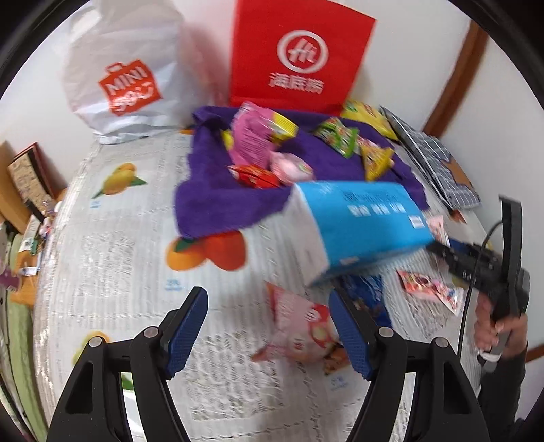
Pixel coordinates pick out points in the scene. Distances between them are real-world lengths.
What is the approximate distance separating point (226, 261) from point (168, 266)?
58 millimetres

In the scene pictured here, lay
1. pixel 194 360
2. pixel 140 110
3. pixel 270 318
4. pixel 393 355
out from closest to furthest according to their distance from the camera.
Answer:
pixel 393 355, pixel 194 360, pixel 270 318, pixel 140 110

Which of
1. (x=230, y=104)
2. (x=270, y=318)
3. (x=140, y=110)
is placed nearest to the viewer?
(x=270, y=318)

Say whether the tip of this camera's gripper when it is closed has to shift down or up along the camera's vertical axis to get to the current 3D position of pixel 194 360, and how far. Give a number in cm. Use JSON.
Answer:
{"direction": "down", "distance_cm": 6.7}

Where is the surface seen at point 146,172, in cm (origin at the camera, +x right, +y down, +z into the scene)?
(-16.9, -8.9, 24.7)

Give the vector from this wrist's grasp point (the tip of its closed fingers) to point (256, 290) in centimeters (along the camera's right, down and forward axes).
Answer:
(-1.0, 1.5, 5.7)

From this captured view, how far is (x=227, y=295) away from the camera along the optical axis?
0.181 m

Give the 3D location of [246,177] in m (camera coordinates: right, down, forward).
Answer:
(-0.021, -0.059, 0.203)

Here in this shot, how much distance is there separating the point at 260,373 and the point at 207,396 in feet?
0.157

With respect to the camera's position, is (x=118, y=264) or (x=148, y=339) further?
(x=118, y=264)

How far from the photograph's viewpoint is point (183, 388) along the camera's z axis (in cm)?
12.6

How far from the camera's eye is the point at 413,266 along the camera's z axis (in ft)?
0.748

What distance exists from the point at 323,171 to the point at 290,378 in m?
0.267

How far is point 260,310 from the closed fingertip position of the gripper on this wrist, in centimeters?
5.7

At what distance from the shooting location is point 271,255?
20.9 centimetres

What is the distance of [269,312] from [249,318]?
0.72 inches

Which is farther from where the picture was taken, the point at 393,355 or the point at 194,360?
the point at 194,360

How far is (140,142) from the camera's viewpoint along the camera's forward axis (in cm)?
28.4

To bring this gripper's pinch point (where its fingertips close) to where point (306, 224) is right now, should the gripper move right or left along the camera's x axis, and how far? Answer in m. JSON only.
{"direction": "right", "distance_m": 0.034}

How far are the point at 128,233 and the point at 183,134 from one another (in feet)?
0.656

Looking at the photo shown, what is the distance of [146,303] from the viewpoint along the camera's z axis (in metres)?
0.162

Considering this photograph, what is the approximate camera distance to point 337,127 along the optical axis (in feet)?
0.989

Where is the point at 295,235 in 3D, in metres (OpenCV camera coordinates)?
(0.027, -0.001, 0.207)

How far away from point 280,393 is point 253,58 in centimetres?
43.1

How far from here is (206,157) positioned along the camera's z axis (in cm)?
22.2

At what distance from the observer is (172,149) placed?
0.277 meters
